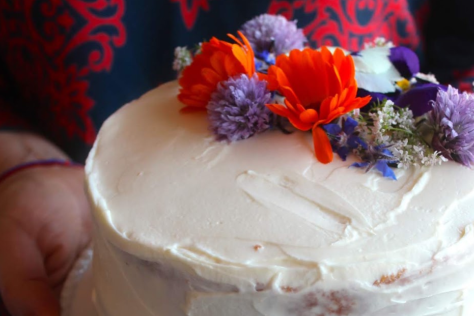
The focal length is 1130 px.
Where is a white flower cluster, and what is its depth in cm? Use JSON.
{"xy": [397, 135], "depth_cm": 55.6}
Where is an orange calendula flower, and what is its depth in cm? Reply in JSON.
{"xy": [314, 91], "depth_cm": 55.2}
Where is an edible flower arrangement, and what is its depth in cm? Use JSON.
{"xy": [337, 98], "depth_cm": 54.2}
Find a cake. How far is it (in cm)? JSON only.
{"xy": [285, 264], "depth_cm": 50.6}
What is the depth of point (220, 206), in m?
0.533
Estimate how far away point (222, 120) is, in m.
0.563
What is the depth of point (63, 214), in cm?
67.5
